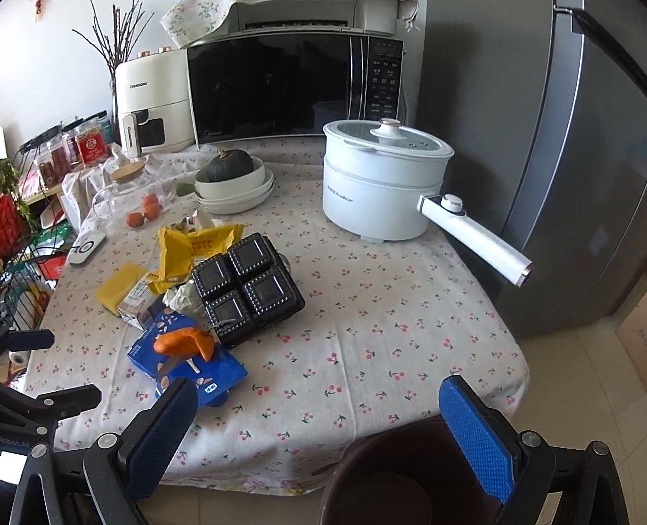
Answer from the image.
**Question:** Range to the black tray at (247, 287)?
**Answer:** Around 32.5 cm.

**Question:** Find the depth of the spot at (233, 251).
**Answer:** Around 34.3 cm.

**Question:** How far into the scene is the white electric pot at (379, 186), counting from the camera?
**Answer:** Around 44.0 cm.

